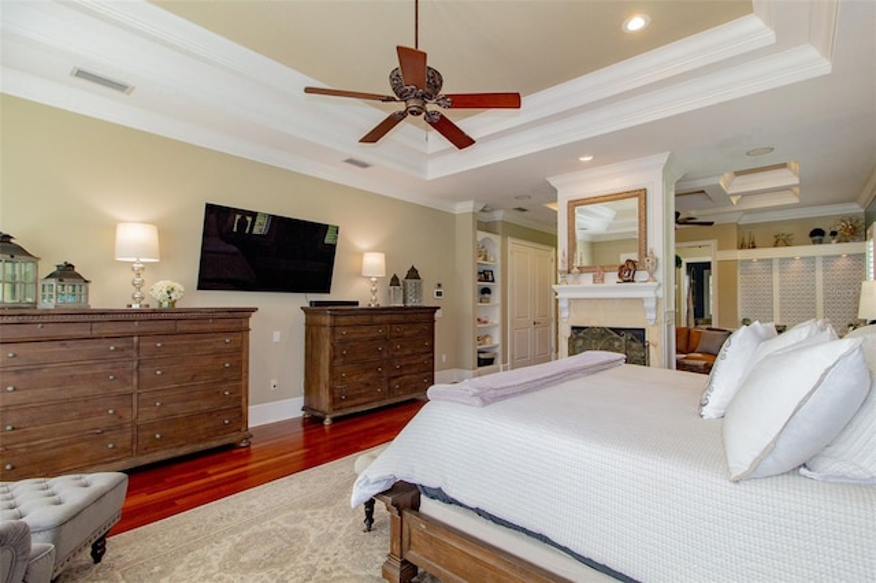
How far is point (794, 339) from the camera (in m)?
1.777
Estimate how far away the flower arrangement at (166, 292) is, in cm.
337.5
